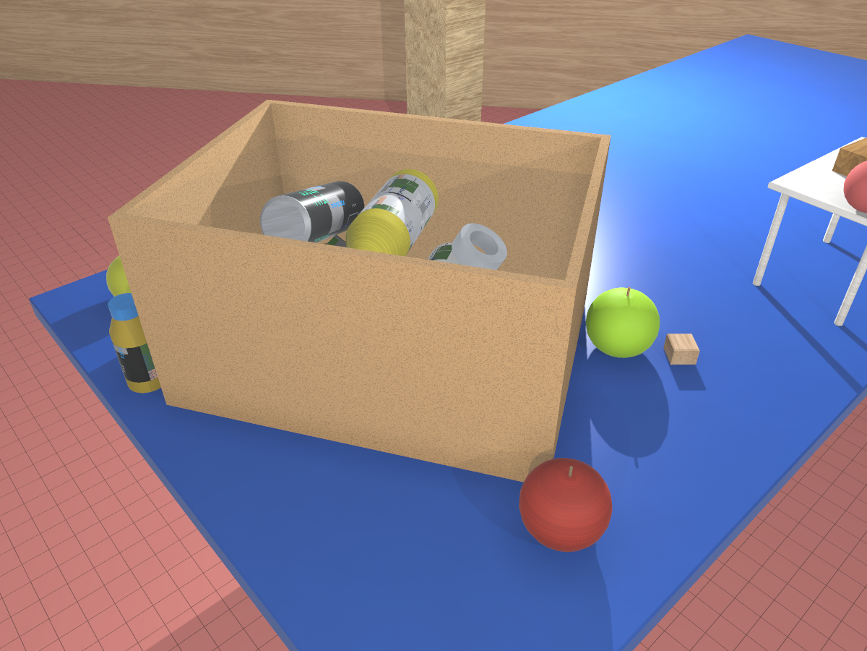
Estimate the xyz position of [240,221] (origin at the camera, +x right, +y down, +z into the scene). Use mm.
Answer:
(-220, -118, 806)

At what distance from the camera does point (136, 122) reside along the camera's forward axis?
11.477 ft

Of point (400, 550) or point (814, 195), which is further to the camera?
point (814, 195)

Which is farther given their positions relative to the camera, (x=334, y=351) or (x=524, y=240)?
(x=524, y=240)

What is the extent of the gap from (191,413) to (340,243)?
0.233m

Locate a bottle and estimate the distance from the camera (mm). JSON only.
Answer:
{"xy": [394, 215], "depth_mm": 695}

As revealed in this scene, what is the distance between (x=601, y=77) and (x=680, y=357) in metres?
3.031

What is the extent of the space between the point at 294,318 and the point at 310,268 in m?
0.059

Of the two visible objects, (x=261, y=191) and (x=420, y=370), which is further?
(x=261, y=191)

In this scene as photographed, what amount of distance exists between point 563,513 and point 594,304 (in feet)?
0.964

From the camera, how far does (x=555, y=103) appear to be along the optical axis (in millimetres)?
3597

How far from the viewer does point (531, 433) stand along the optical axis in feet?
2.026

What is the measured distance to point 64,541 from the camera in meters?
1.551

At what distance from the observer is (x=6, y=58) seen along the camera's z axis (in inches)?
155.64

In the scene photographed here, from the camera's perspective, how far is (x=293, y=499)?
642mm

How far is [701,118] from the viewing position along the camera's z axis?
1377 millimetres

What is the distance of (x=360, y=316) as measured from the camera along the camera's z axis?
1.947 feet

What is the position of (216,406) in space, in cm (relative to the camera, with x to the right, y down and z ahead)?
(-22.1, 8.3, 72.0)
